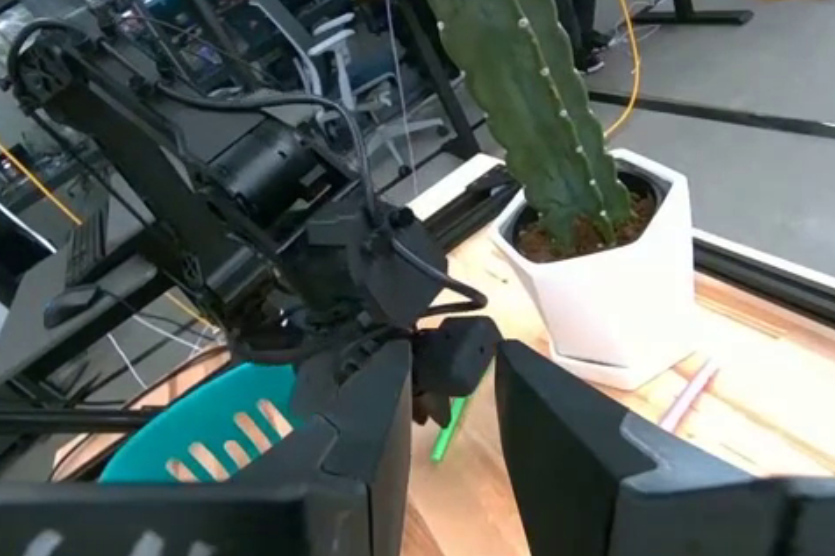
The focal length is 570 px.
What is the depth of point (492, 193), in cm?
75.7
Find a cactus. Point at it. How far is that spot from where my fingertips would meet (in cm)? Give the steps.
Where the fingertips would meet: at (460, 361), depth ≈ 10.9 cm
Cactus: at (506, 39), depth ≈ 32.2 cm
Ahead = object depth - fingertip depth = 32.2 - 10.9 = 21.3 cm
Right of the fingertips ≈ 4.6 cm
Down from the fingertips ≈ -14.6 cm
Distance = sqrt(ahead^2 + right^2 + down^2) = sqrt(21.3^2 + 4.6^2 + (-14.6)^2) = 26.2 cm
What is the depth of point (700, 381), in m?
0.420
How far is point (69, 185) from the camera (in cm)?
329.1
